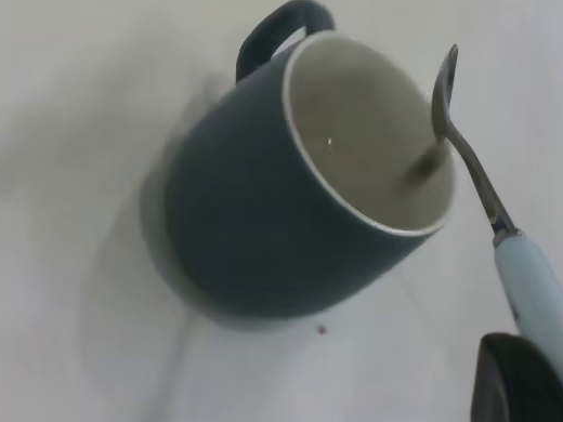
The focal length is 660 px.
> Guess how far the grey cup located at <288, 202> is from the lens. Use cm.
It's 20.9 centimeters away.
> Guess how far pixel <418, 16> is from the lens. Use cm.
It's 46.4 centimeters away.
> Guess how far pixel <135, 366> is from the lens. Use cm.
It's 23.9 centimeters away.
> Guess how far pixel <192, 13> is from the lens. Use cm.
It's 33.1 centimeters away.
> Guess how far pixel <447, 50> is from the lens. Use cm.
It's 47.1 centimeters away.
